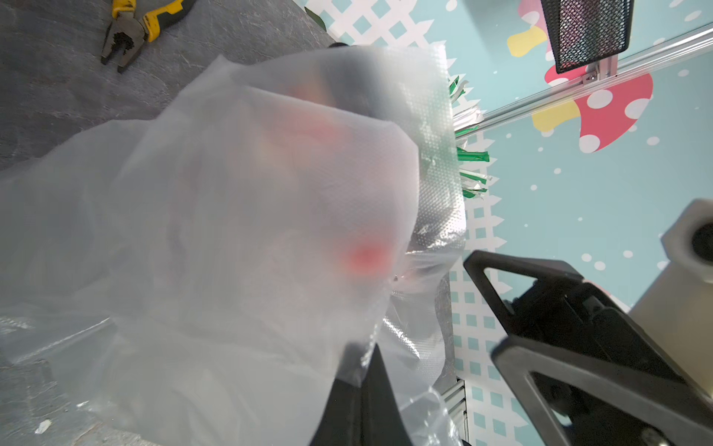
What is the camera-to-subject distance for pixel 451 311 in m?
0.755

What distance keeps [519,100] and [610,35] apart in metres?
0.375

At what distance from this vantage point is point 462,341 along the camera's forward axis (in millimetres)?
732

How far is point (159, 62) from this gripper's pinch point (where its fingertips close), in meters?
0.352

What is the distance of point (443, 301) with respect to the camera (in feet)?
2.381

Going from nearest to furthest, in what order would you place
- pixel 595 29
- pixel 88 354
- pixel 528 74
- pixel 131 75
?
1. pixel 88 354
2. pixel 131 75
3. pixel 595 29
4. pixel 528 74

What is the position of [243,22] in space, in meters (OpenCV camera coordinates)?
(-0.165, -0.262, 0.359)

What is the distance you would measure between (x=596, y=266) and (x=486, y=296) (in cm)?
61.0

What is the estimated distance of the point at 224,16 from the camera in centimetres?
33.8

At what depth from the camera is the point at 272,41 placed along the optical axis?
1.284 feet

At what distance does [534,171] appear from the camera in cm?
69.4

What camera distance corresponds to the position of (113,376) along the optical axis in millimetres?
211

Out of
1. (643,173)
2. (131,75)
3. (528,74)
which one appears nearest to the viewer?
(131,75)

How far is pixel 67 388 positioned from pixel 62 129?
20.0cm

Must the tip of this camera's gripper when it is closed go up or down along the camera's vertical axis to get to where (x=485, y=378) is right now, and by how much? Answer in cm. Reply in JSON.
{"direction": "down", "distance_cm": 36.2}

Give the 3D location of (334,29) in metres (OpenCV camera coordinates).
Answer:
(-0.049, -0.363, 0.517)

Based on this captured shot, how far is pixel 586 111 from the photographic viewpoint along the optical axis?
0.638 m

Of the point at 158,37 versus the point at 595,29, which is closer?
the point at 158,37

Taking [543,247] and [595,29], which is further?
[543,247]

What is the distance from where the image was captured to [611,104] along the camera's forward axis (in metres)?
0.607

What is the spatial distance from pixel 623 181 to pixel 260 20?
0.806 meters

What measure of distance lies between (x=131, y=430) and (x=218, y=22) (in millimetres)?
432

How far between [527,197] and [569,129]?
19.0 cm

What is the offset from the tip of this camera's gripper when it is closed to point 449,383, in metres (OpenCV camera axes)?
(0.250, 0.378, 0.587)

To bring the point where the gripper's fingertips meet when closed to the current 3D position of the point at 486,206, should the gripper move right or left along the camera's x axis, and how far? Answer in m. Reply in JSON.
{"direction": "right", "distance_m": 0.396}

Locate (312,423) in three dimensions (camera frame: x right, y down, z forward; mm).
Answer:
(-37, 157, 202)

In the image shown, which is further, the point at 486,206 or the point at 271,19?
the point at 486,206
